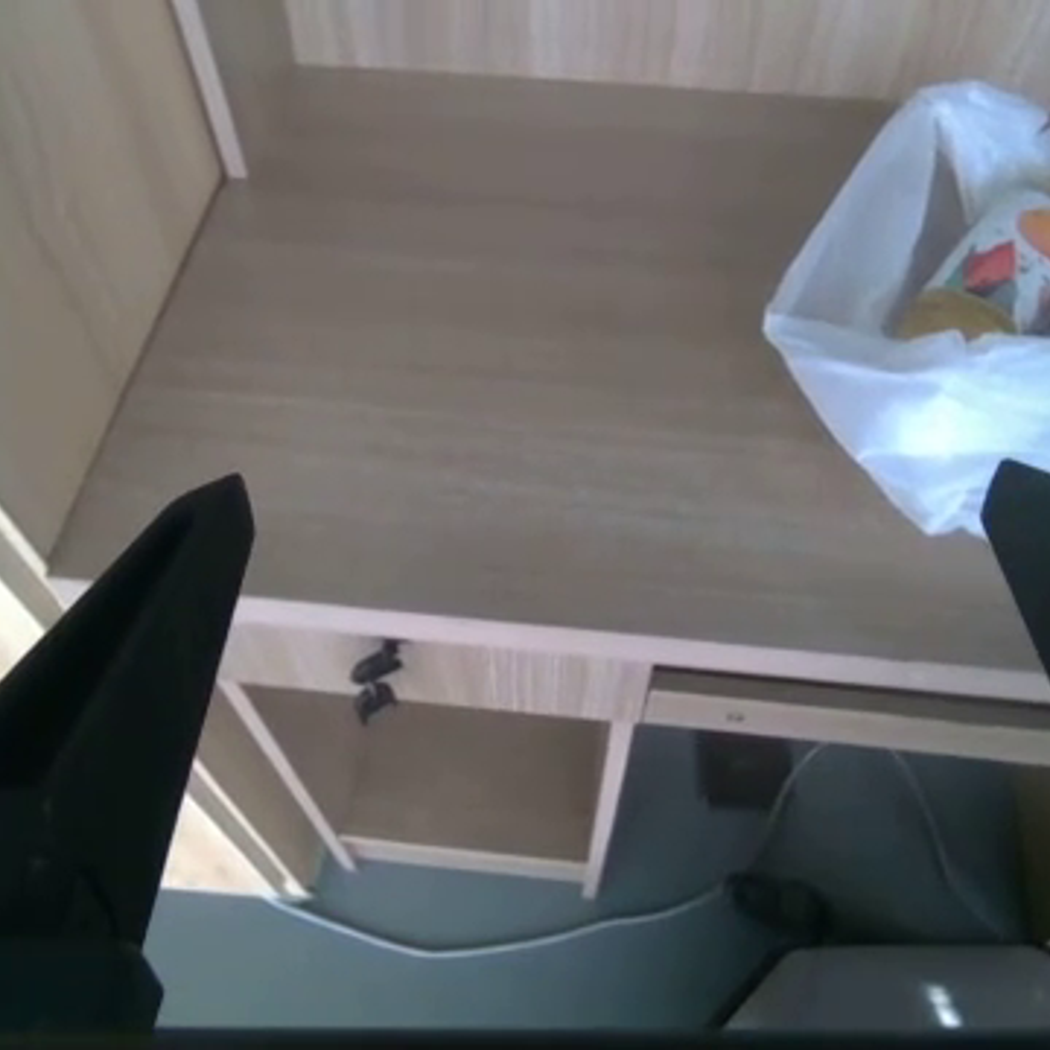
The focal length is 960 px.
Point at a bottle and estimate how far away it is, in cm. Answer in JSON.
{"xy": [996, 281], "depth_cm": 52.7}
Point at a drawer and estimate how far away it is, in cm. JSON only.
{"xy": [287, 657], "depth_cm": 55.7}
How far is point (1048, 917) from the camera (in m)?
1.031
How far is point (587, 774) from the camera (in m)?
1.040
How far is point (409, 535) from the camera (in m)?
0.499
